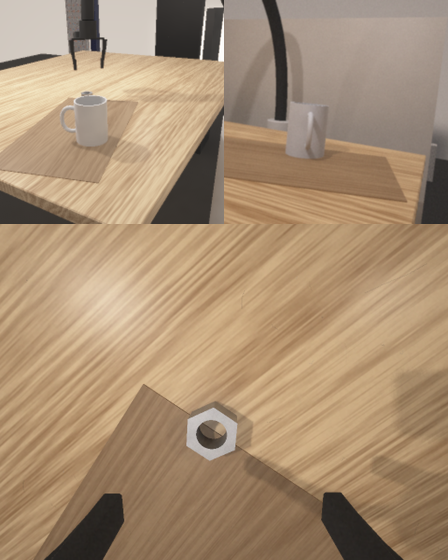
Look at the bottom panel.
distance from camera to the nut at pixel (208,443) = 19.8 cm
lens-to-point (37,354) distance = 20.0 cm
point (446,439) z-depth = 20.5 cm
